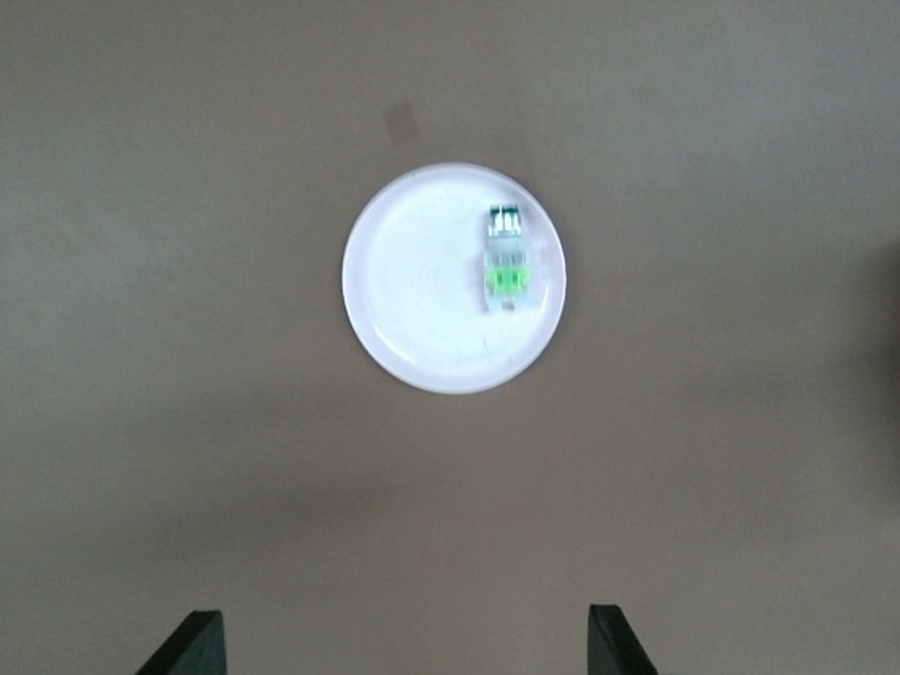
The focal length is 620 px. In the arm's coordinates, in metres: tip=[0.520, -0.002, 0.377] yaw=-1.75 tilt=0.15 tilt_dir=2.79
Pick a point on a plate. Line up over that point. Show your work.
Plate: at (421, 316)
Going straight down, the gripper lands at: (448, 356)
Gap right in the picture ≈ -0.023 m
Gap up in the picture ≈ 0.035 m
Picture right, in the arm's axes = (cos(yaw), sin(yaw)) = (cos(-1.75), sin(-1.75)) = (-0.178, -0.984)
Picture up, in the arm's axes = (-sin(yaw), cos(yaw)) = (0.984, -0.178)
Move = gap right × picture right + gap up × picture up = -0.023 × (-0.178, -0.984) + 0.035 × (0.984, -0.178) = (0.039, 0.016) m
New position = tip + move = (0.520, -0.002) + (0.039, 0.016) = (0.559, 0.014) m
Length of the move = √(0.039² + 0.016²) = 0.042 m
Lined up before moving (within 0.02 m)? 0.042 ≥ 0.02, so no
